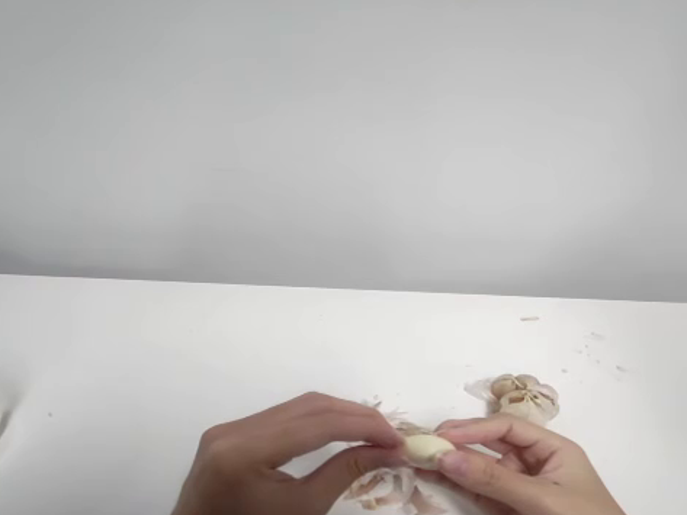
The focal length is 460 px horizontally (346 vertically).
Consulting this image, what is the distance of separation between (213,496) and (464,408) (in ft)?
0.673

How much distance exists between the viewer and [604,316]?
0.432 metres

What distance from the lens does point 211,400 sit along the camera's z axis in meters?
0.340

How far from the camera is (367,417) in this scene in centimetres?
20.0

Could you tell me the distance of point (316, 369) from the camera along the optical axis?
363 mm

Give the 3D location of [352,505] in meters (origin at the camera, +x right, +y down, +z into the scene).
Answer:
(0.004, 0.195, 0.251)

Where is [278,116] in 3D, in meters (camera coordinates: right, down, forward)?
(-0.075, -0.227, 0.623)

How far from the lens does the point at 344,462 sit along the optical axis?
19.5 cm

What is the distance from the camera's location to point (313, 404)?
201 mm

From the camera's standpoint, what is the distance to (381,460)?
197 millimetres

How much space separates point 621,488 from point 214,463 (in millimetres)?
256

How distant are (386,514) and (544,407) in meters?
0.135

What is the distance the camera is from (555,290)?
58.6 cm

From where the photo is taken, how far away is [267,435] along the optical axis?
179mm

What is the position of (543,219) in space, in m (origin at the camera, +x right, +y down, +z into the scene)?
(0.265, -0.066, 0.586)

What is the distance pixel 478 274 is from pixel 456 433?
0.423 metres
